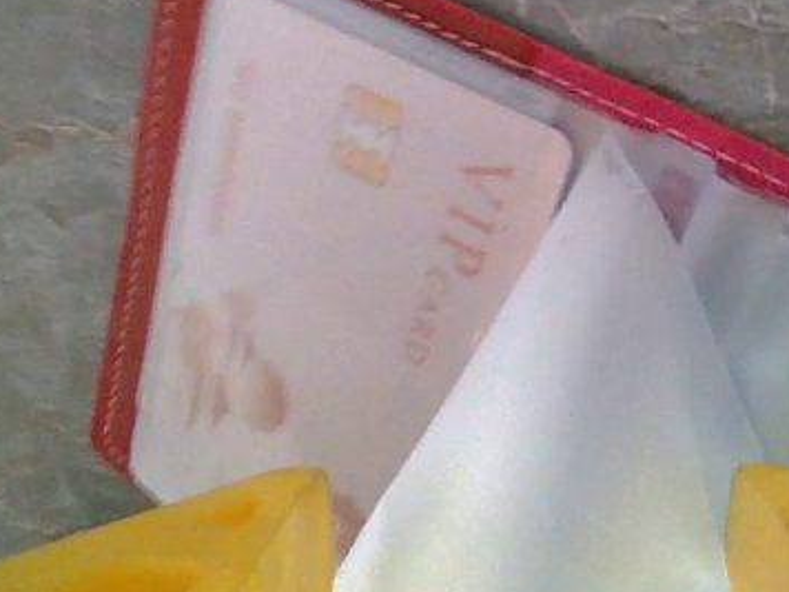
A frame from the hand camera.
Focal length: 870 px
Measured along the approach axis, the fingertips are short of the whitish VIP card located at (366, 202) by 3.5 centimeters.
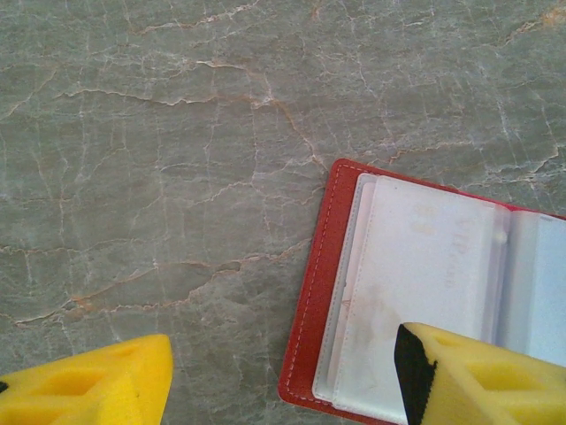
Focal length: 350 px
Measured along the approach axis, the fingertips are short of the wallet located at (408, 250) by 5.6 centimeters.
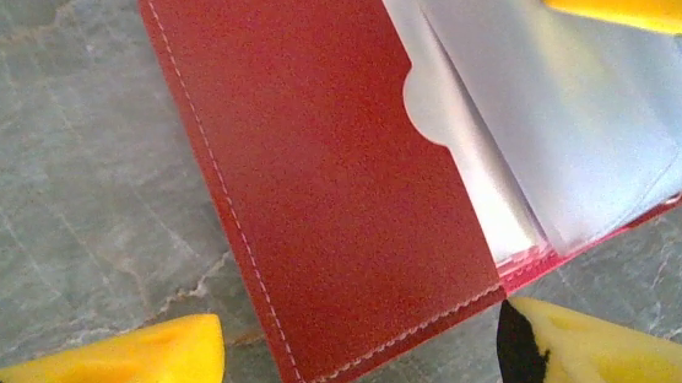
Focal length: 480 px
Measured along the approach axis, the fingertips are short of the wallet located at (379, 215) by 3.2 centimeters.
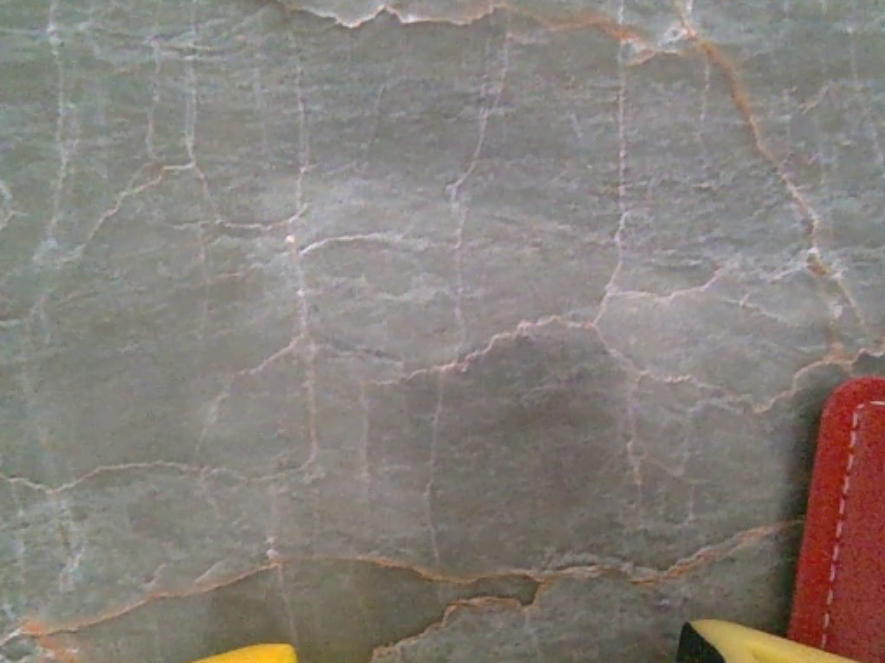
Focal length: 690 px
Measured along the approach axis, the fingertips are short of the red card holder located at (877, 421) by 1.2 centimeters.
